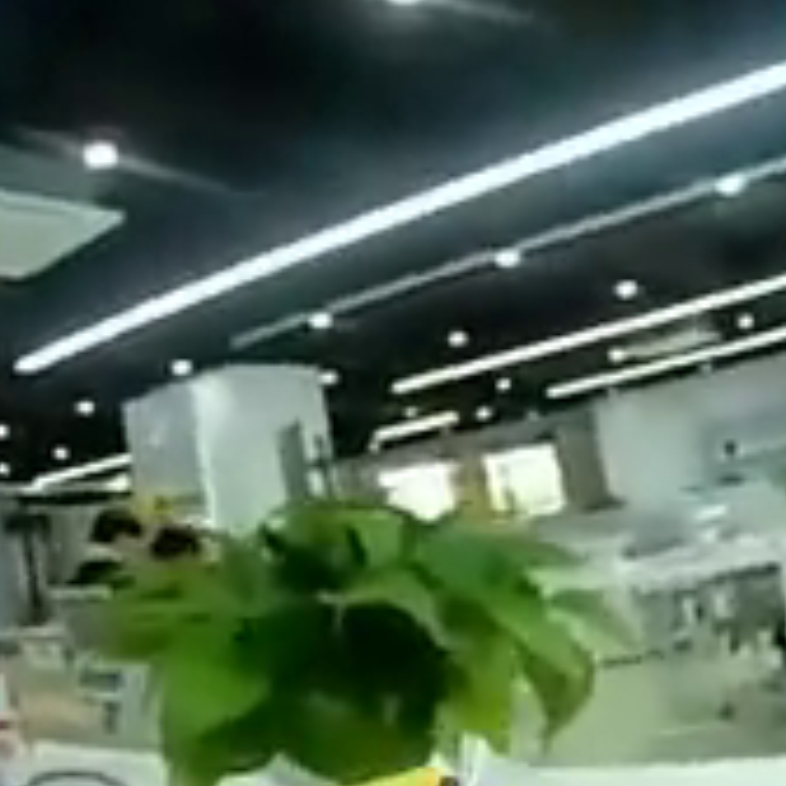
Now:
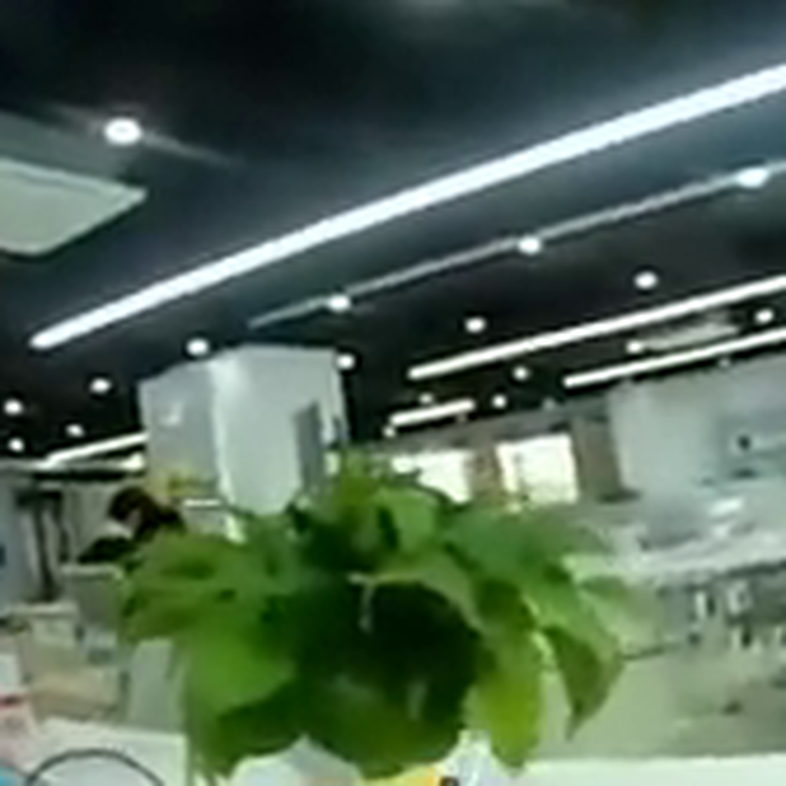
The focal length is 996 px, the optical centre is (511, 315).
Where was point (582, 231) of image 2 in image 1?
[563, 241]
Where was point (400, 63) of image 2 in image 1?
[373, 81]
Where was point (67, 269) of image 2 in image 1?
[50, 292]
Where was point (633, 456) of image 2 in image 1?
[619, 464]
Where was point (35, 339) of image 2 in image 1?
[18, 363]
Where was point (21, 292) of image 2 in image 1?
[4, 317]
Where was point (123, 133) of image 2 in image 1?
[101, 157]
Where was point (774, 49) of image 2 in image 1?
[746, 56]
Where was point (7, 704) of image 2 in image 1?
out of view
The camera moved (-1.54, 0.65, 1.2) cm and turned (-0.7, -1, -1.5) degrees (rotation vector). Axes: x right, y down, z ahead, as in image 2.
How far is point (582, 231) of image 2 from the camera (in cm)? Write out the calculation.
Match in image 1: (563, 241)
Lens distortion: small
With the camera's turn undone = (563, 241) rotated by (0.7, 1, 1.5) degrees = (583, 230)
Shift in x = 583 - 582 = 1 px, too small to triangulate
Estimated depth ≈ 497.5 cm
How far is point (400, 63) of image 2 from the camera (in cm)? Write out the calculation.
Match in image 1: (373, 81)
Lens distortion: too large to triangulate
Estimated depth ≈ 360.4 cm
